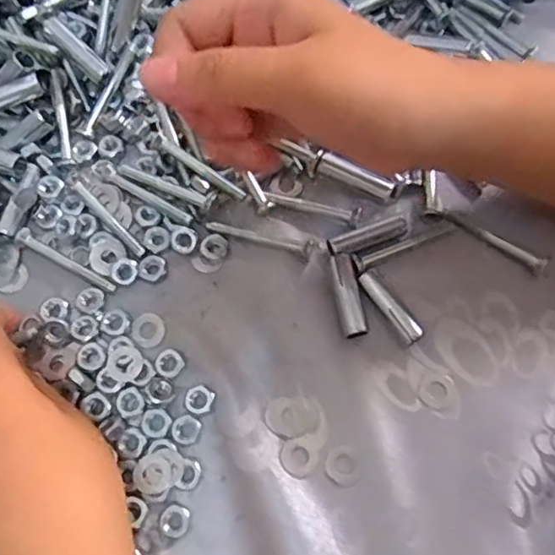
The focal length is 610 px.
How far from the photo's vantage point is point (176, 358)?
0.934ft

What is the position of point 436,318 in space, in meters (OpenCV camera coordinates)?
(0.076, 0.019, 0.292)

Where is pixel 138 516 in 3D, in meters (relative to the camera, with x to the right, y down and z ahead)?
(-0.059, 0.102, 0.260)

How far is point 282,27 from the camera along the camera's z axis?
219 millimetres

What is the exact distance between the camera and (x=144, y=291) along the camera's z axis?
11.83 inches

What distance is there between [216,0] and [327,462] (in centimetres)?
19.2

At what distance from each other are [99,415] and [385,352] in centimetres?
13.4

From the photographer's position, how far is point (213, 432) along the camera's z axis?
0.27 meters

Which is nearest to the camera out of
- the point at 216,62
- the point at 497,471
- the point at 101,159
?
the point at 216,62

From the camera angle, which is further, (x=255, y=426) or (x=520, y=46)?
(x=520, y=46)

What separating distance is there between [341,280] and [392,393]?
5.7 centimetres

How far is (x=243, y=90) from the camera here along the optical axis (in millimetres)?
206

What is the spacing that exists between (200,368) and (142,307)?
0.141 feet

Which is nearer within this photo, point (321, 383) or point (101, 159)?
point (321, 383)

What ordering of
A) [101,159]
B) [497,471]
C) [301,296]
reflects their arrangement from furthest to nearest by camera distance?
[101,159] → [301,296] → [497,471]

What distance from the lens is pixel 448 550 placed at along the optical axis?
0.833ft

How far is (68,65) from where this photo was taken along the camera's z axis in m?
0.33

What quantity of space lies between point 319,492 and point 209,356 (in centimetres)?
7.8

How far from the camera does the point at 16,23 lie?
12.99 inches

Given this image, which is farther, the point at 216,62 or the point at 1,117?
the point at 1,117

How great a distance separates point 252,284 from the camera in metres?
0.30

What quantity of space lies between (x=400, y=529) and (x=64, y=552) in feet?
0.44

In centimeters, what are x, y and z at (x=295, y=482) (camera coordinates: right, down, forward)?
(0.8, 8.9, 26.5)
